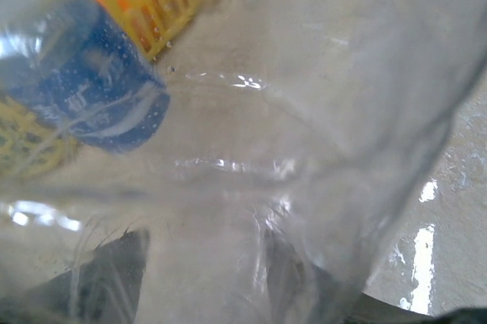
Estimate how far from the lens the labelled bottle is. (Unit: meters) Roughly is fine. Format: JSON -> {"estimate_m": 0.14}
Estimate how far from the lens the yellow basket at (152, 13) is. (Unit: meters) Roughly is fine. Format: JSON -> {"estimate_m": 0.30}
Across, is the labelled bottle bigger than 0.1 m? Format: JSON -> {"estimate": false}
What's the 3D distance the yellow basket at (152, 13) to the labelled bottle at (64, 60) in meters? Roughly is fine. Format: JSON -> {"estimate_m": 0.20}
